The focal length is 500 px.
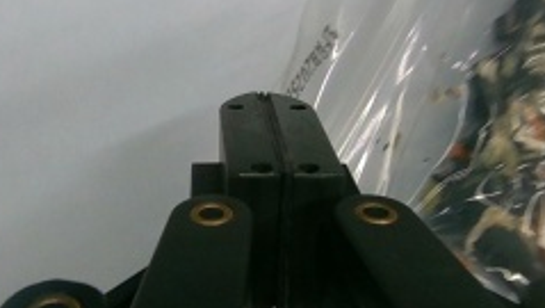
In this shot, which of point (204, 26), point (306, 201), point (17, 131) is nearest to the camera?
point (306, 201)

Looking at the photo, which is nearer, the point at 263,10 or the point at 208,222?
the point at 208,222

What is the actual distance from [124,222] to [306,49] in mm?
68

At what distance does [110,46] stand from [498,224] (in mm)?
106

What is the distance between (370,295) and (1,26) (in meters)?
0.12

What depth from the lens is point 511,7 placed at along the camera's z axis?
14.4 centimetres

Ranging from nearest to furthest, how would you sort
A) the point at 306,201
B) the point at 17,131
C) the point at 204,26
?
the point at 306,201
the point at 17,131
the point at 204,26

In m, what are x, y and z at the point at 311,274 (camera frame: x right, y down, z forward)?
(0.006, 0.021, 0.085)

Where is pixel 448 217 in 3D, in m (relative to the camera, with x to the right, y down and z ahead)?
(0.040, 0.015, 0.118)

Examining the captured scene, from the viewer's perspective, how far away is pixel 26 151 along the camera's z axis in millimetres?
115

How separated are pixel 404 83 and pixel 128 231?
3.08 inches

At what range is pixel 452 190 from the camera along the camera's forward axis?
0.12 meters

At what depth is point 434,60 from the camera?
0.13 m

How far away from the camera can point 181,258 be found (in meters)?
0.07

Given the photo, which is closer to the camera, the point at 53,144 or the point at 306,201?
the point at 306,201

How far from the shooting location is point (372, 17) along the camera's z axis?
0.14 meters

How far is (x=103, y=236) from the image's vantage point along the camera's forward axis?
11.2cm

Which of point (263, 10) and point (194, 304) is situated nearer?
point (194, 304)

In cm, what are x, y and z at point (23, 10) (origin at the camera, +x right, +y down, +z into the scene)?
(-6.7, -3.9, 12.8)

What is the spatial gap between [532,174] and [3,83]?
0.13 metres

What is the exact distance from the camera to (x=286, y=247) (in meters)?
0.08

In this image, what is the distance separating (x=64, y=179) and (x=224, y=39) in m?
0.06

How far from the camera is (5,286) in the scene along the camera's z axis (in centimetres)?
10.4
